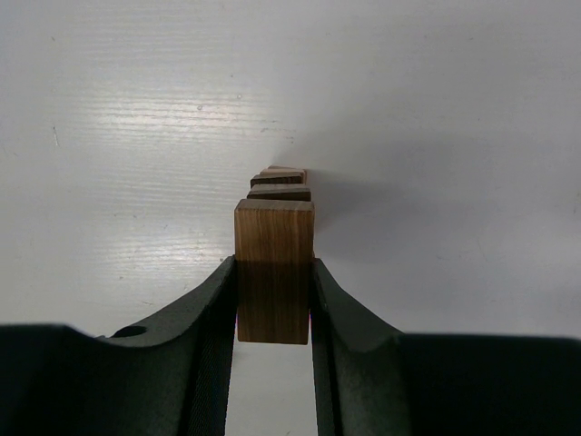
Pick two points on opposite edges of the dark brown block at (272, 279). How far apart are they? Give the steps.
Real size ≈ 5.7 cm
Opposite edges: (270, 342), (275, 200)
Size in the image = √((275 − 270)² + (342 − 200)²) = 142 px
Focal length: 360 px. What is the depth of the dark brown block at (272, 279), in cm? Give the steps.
Distance from the camera = focal length × real size / size in the image = 360 × 5.7 / 142 = 14.5 cm
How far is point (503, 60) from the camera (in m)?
0.258
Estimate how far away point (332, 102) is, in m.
0.267
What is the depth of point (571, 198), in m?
0.278
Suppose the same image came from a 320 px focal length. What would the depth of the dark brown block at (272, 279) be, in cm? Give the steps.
Distance from the camera = focal length × real size / size in the image = 320 × 5.7 / 142 = 12.8 cm
